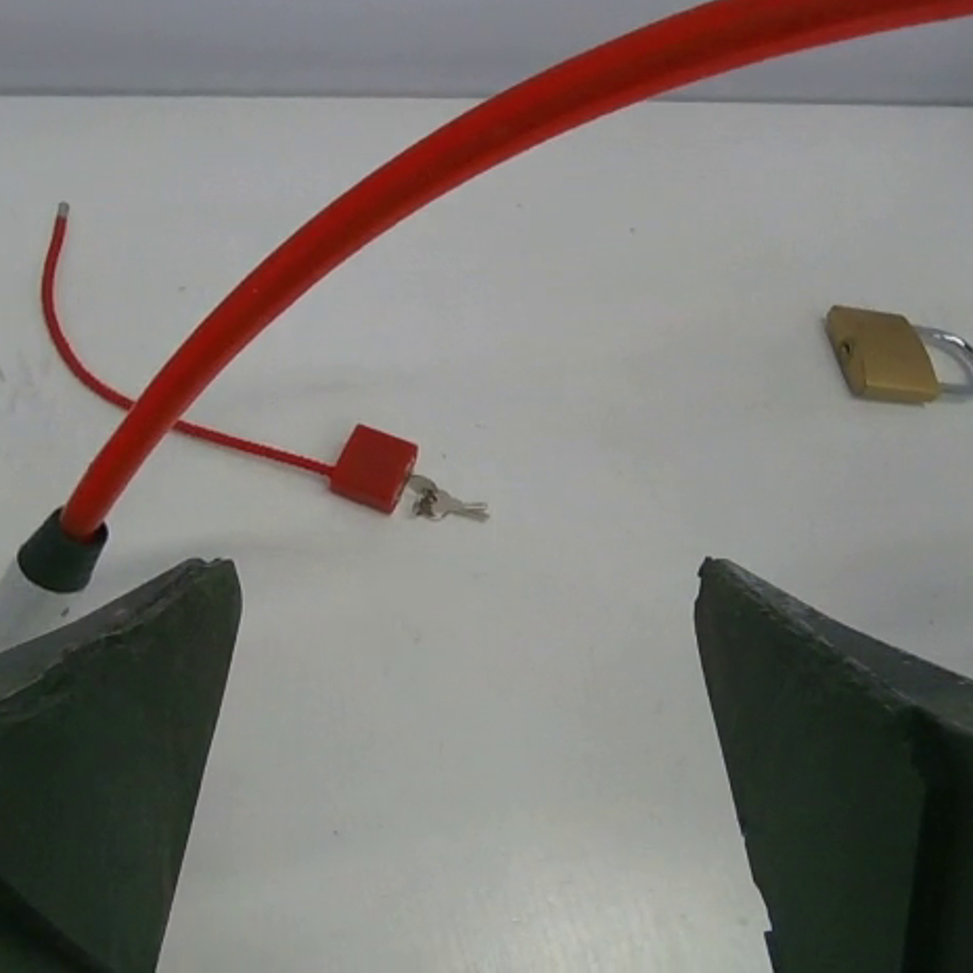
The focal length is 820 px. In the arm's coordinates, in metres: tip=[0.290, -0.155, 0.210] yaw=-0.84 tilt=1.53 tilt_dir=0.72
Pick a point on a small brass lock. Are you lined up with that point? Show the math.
Small brass lock: pixel (884, 356)
Going straight down, the gripper lands at: (359, 836)
Error right in the image: about 0.283 m
Error up in the image: about 0.278 m
Image right, in the arm's axes = (cos(yaw), sin(yaw)) = (cos(-0.84), sin(-0.84)) = (0.667, -0.745)
Image up, in the arm's axes = (-sin(yaw), cos(yaw)) = (0.745, 0.667)
Move = error right * image right + error up * image up = 0.283 * (0.667, -0.745) + 0.278 * (0.745, 0.667) = (0.396, -0.025) m
Target = tip + move = (0.290, -0.155) + (0.396, -0.025) = (0.686, -0.180) m
Distance to move = sqrt(0.396^2 + (-0.025)^2) = 0.397 m
Lined up (within 0.02 m)? 0.397 >= 0.02, so no
